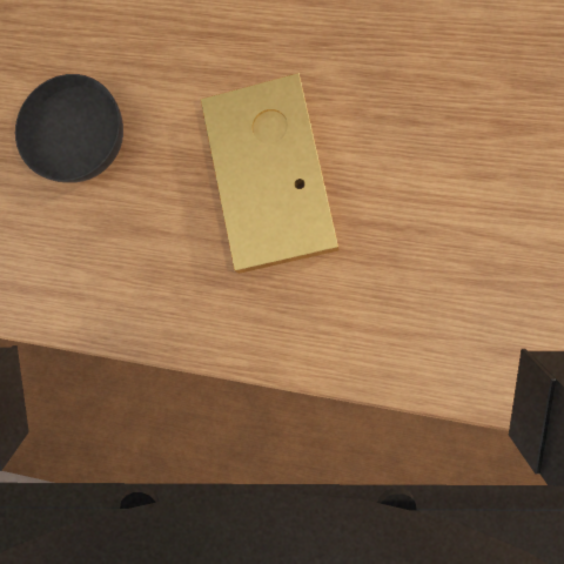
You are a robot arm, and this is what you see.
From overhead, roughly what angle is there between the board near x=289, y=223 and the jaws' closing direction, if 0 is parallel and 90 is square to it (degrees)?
78

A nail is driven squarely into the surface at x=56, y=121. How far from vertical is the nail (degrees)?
0

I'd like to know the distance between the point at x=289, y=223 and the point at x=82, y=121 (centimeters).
20

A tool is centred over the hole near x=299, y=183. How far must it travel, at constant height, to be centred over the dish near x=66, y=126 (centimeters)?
19

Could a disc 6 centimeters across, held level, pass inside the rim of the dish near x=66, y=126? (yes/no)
yes

